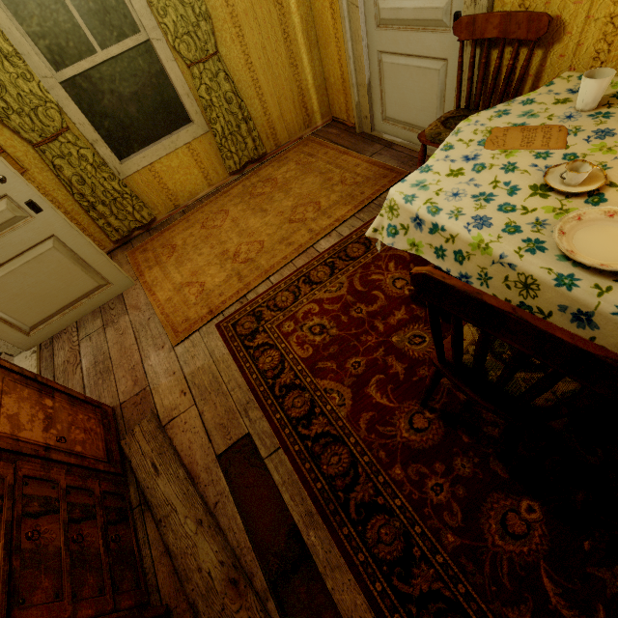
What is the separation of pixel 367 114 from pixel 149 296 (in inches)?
118

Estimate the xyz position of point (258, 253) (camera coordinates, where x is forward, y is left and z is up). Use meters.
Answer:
(2.82, 0.46, 0.51)

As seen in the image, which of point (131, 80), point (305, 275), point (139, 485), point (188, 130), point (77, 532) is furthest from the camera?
point (188, 130)

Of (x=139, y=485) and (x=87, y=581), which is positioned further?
(x=139, y=485)

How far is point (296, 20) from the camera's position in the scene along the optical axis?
3.17 meters

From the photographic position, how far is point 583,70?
174 cm

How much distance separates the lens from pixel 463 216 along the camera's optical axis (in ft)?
4.13

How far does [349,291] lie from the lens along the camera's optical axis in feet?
7.54

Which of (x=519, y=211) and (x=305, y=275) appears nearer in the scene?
(x=519, y=211)

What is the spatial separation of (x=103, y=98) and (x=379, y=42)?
101 inches

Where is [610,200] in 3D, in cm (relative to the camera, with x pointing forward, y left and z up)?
(112, -109, 39)

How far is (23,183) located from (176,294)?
1.25 meters

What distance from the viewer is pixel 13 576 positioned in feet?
3.51

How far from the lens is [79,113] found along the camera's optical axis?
271 centimetres

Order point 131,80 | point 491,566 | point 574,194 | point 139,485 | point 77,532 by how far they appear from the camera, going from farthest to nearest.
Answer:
point 131,80, point 139,485, point 77,532, point 491,566, point 574,194

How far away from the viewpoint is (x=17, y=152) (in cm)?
265

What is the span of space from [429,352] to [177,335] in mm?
1887

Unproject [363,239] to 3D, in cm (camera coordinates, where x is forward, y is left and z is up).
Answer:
(257, -45, 58)

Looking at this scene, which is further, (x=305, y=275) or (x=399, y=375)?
(x=305, y=275)

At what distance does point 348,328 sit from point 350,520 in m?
1.08

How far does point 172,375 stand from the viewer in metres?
2.28

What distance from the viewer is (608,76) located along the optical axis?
53.9 inches

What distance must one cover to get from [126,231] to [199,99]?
157cm
